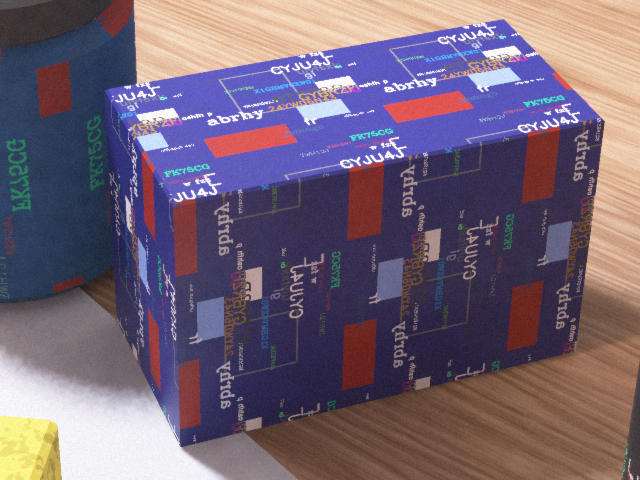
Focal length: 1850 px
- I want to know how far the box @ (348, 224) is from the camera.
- Somewhere near 49.0cm.
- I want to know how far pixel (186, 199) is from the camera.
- Somewhere near 46.7cm.
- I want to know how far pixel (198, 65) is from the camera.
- Somewhere near 68.7cm.
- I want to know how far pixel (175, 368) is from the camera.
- Somewhere near 49.8cm.
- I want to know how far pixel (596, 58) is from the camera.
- Somewhere near 69.8cm.
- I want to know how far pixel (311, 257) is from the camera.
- Somewhere near 49.1cm.
